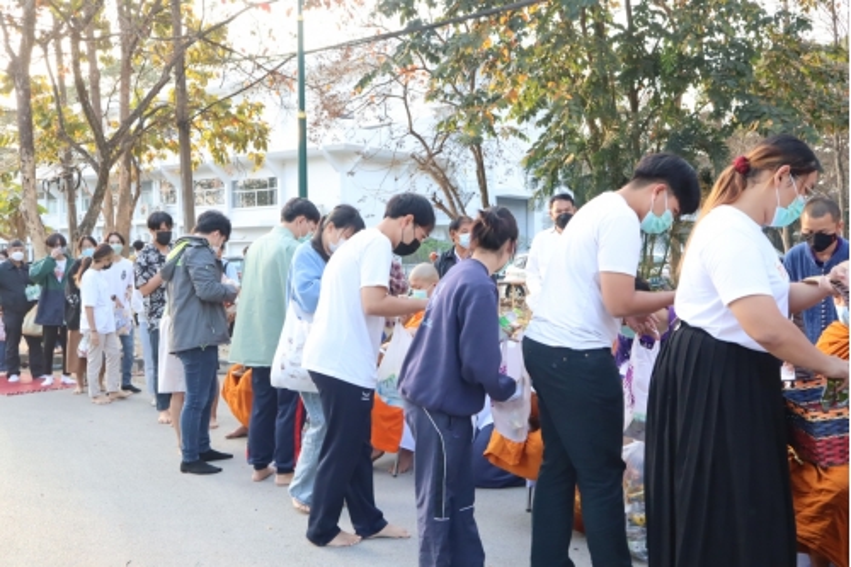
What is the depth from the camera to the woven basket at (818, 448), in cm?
328.7
